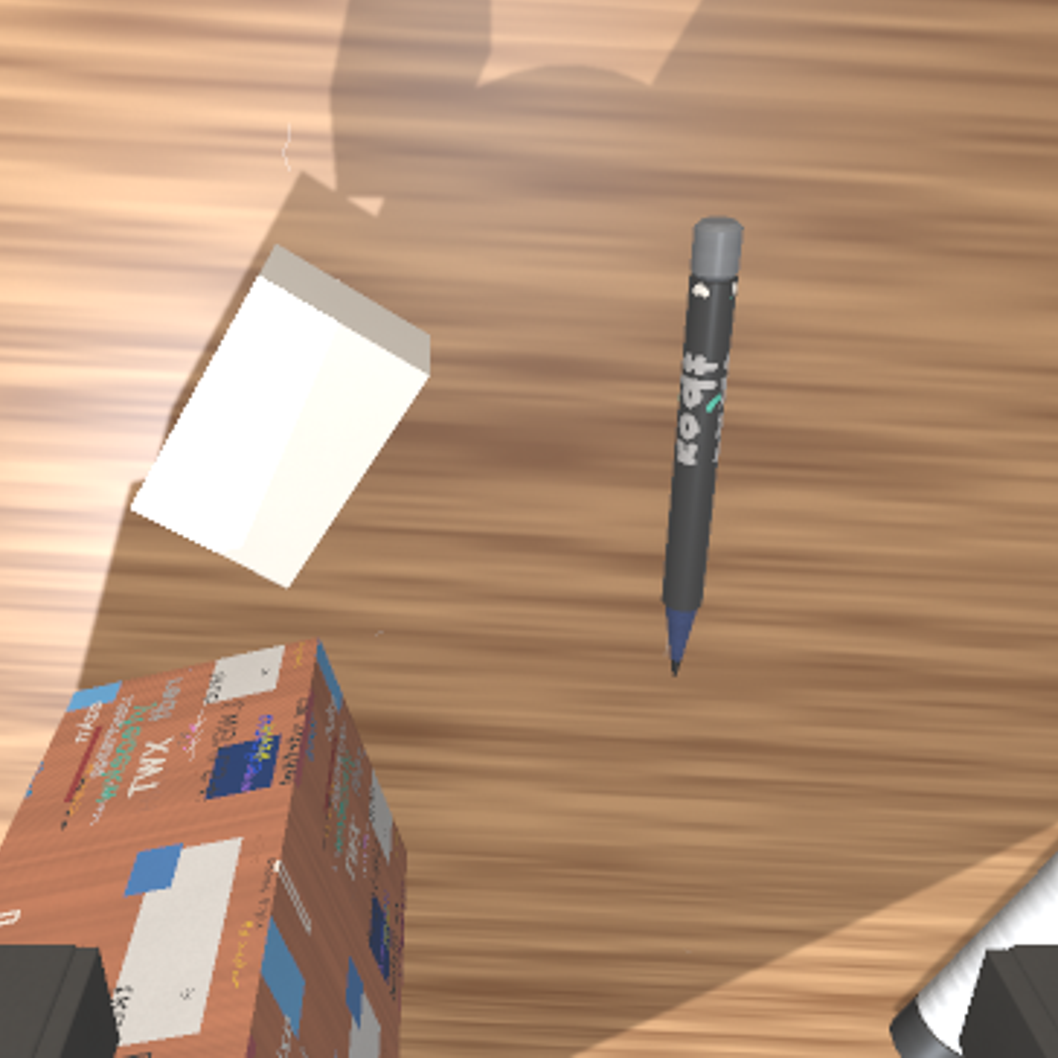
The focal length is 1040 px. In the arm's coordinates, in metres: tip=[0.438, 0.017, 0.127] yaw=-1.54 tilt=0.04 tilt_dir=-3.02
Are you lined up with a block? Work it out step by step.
Block: pixel (286, 420)
Spot straight below the gripper: (492, 503)
Error right in the picture ≈ -0.034 m
Error up in the picture ≈ 0.027 m
Picture right, in the arm's axes = (cos(yaw), sin(yaw)) = (cos(-1.54), sin(-1.54)) = (0.031, -1.000)
Picture up, in the arm's axes = (-sin(yaw), cos(yaw)) = (1.000, 0.031)
Move = error right × picture right + error up × picture up = -0.034 × (0.031, -1.000) + 0.027 × (1.000, 0.031) = (0.026, 0.035) m
New position = tip + move = (0.438, 0.017) + (0.026, 0.035) = (0.464, 0.052) m
Length of the move = √(0.026² + 0.035²) = 0.044 m
Lined up (within 0.02 m)? 0.044 ≥ 0.02, so no
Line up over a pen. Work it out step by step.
Pen: pixel (699, 422)
Spot straight below the gripper: (492, 503)
Error right in the picture ≈ 0.036 m
Error up in the picture ≈ 0.020 m
Picture right, in the arm's axes = (cos(yaw), sin(yaw)) = (cos(-1.54), sin(-1.54)) = (0.031, -1.000)
Picture up, in the arm's axes = (-sin(yaw), cos(yaw)) = (1.000, 0.031)
Move = error right × picture right + error up × picture up = 0.036 × (0.031, -1.000) + 0.020 × (1.000, 0.031) = (0.021, -0.035) m
New position = tip + move = (0.438, 0.017) + (0.021, -0.035) = (0.459, -0.018) m
Length of the move = √(0.021² + (-0.035)²) = 0.041 m
Lined up to begin with (within 0.02 m)? 0.041 ≥ 0.02, so no
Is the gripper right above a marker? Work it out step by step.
Marker: pixel (1053, 908)
Spot straight below the gripper: (492, 503)
Error right in the picture ≈ 0.123 m
Error up in the picture ≈ -0.096 m
Picture right, in the arm's axes = (cos(yaw), sin(yaw)) = (cos(-1.54), sin(-1.54)) = (0.031, -1.000)
Picture up, in the arm's axes = (-sin(yaw), cos(yaw)) = (1.000, 0.031)
Move = error right × picture right + error up × picture up = 0.123 × (0.031, -1.000) + (-0.096) × (1.000, 0.031) = (-0.092, -0.126) m
New position = tip + move = (0.438, 0.017) + (-0.092, -0.126) = (0.346, -0.109) m
Length of the move = √((-0.092)² + (-0.126)²) = 0.156 m
Lined up (within 0.02 m)? 0.156 ≥ 0.02, so no
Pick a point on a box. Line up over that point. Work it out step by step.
Box: pixel (207, 864)
Spot straight below the gripper: (492, 503)
Error right in the picture ≈ -0.047 m
Error up in the picture ≈ -0.033 m
Picture right, in the arm's axes = (cos(yaw), sin(yaw)) = (cos(-1.54), sin(-1.54)) = (0.031, -1.000)
Picture up, in the arm's axes = (-sin(yaw), cos(yaw)) = (1.000, 0.031)
Move = error right × picture right + error up × picture up = -0.047 × (0.031, -1.000) + (-0.033) × (1.000, 0.031) = (-0.034, 0.046) m
New position = tip + move = (0.438, 0.017) + (-0.034, 0.046) = (0.404, 0.063) m
Length of the move = √((-0.034)² + 0.046²) = 0.057 m
Lined up to begin with (within 0.02 m)? 0.057 ≥ 0.02, so no
